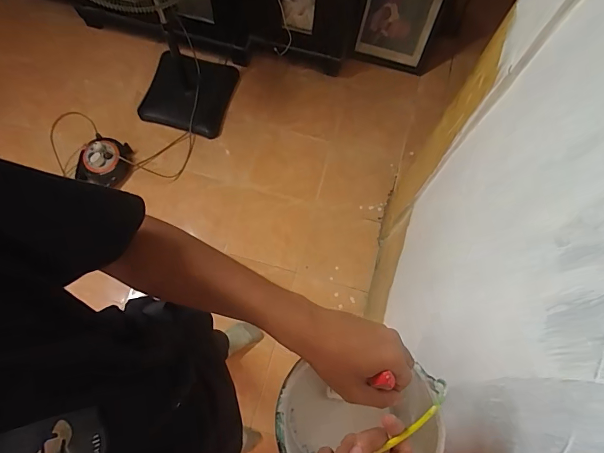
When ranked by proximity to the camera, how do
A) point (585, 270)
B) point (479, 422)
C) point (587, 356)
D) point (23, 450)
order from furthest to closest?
point (479, 422), point (585, 270), point (587, 356), point (23, 450)

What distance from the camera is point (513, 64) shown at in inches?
28.84

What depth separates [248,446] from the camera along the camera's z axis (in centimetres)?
130.0

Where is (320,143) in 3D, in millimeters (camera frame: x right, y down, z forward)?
(75, -345, 1730)

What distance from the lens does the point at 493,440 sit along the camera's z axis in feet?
1.466

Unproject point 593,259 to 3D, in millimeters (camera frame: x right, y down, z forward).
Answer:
(283, 34, 386)

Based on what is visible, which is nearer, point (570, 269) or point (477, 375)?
point (570, 269)

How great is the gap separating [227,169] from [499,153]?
1168 mm

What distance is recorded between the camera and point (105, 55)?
1.784 meters

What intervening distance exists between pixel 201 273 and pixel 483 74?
80.5 centimetres

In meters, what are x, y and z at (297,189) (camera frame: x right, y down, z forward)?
(-0.022, -0.143, 1.650)

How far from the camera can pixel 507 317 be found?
501mm

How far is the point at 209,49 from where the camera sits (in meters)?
1.775

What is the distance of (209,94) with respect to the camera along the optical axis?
1.734m

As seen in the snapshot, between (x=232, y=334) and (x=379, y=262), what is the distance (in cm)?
63.3

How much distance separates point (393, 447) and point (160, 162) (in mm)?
1577

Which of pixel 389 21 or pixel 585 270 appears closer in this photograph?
pixel 585 270

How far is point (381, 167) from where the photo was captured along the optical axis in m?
1.683

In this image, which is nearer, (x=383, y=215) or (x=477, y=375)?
(x=477, y=375)

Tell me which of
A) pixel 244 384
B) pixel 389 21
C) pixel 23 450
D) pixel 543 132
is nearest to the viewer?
pixel 23 450

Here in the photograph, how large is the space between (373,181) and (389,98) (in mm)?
388

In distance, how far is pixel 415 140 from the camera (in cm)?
171.0

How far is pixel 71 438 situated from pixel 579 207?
517 mm
